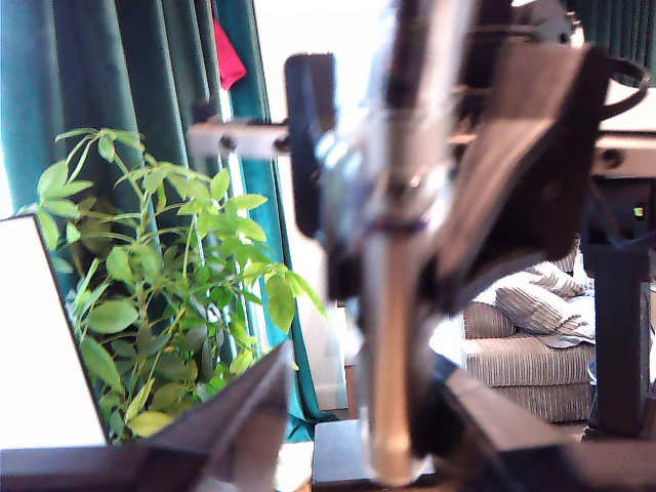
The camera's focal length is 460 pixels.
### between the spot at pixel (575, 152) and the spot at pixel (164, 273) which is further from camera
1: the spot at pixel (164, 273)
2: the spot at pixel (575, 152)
1

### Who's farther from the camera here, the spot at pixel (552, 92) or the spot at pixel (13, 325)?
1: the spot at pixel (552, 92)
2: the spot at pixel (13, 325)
2

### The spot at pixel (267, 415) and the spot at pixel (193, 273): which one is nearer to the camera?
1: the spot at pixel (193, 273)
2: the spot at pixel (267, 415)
2

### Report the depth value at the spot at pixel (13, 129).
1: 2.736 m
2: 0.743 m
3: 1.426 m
2

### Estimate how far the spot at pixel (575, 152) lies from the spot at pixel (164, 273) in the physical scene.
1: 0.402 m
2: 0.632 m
2

